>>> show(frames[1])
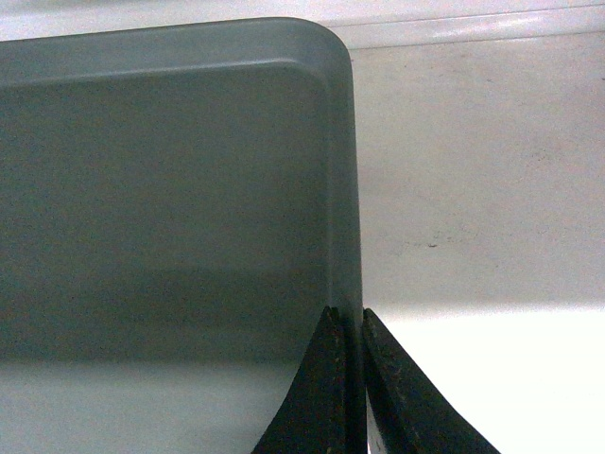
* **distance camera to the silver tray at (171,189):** 13.3 centimetres.
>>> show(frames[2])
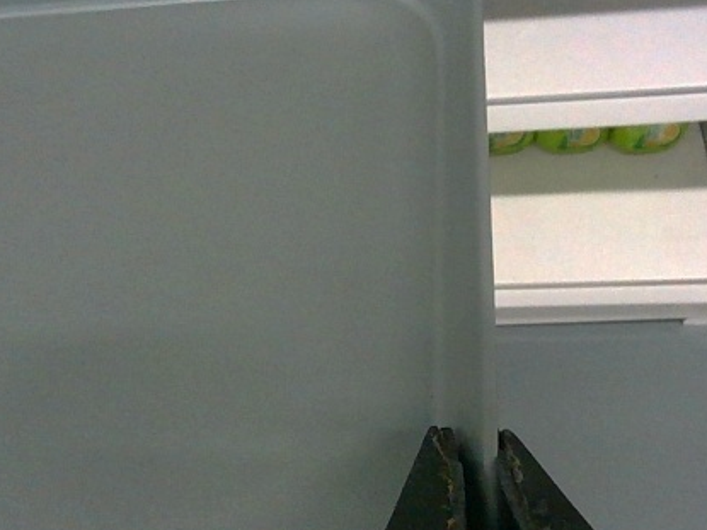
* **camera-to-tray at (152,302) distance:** 12.6 centimetres.
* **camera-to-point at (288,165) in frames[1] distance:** 13.5 centimetres.
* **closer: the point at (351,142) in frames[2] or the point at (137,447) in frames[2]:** The point at (137,447) in frames[2].
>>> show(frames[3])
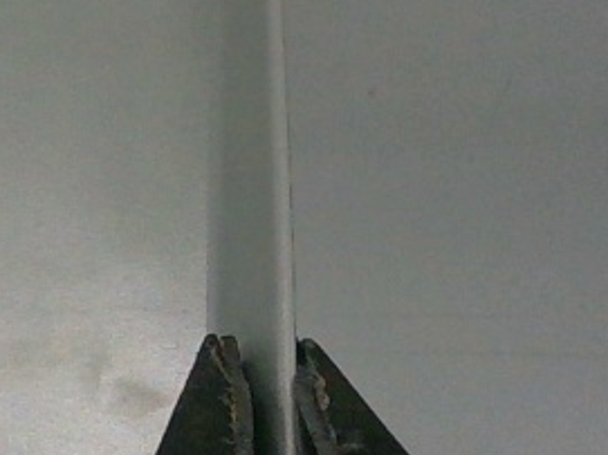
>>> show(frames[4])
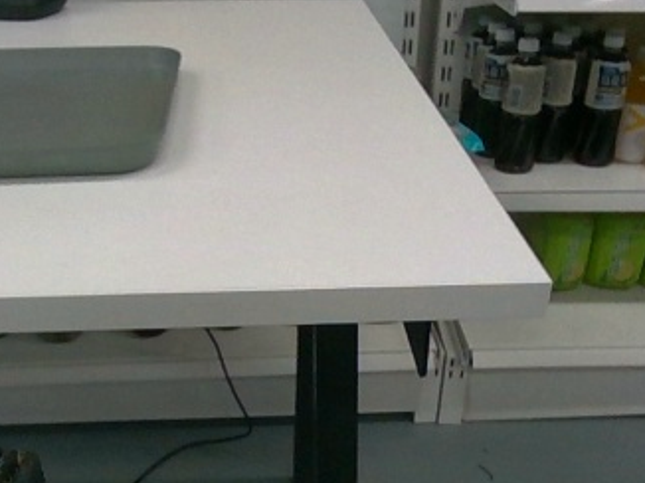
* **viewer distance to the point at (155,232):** 42.5 centimetres.
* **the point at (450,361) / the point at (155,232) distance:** 99.4 centimetres.
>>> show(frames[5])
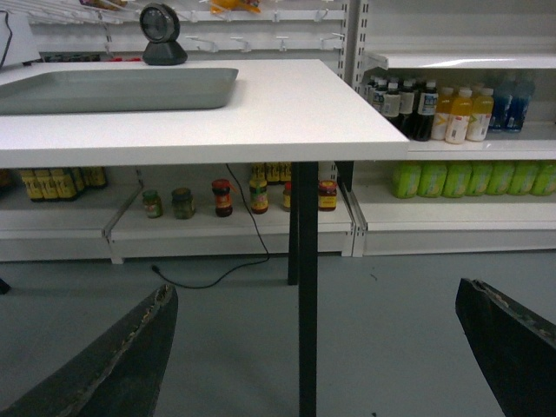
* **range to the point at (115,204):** 144.0 centimetres.
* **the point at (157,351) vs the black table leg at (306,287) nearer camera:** The point at (157,351).
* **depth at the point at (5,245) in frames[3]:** 11.2 centimetres.
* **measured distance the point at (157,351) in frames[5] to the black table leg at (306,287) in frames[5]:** 62.9 centimetres.
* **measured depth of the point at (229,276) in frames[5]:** 131.0 centimetres.
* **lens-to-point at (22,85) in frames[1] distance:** 16.9 centimetres.
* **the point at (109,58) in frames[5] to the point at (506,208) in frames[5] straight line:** 169.2 centimetres.
